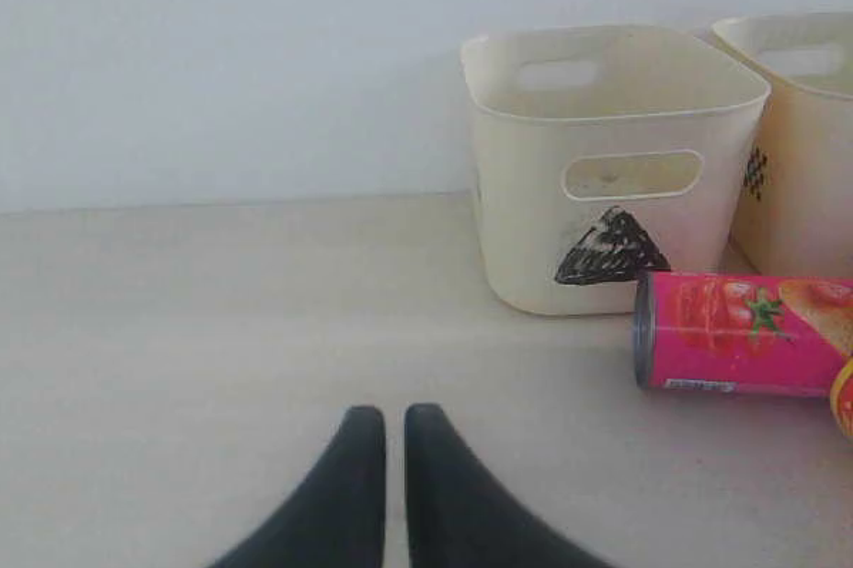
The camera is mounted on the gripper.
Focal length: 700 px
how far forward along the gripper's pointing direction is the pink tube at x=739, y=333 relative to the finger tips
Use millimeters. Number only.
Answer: 229
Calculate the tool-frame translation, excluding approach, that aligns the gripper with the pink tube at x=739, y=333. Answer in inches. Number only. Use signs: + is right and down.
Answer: 6.9, 3.0
